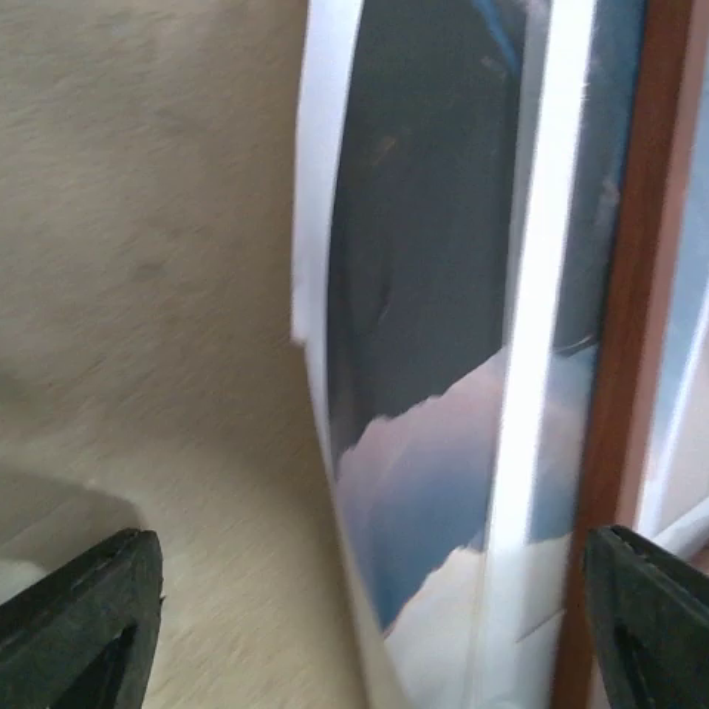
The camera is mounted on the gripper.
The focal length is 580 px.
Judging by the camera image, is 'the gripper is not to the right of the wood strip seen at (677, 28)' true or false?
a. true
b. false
a
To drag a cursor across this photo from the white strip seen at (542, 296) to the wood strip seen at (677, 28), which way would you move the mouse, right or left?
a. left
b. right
b
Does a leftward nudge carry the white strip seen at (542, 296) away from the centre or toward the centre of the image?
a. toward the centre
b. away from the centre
a
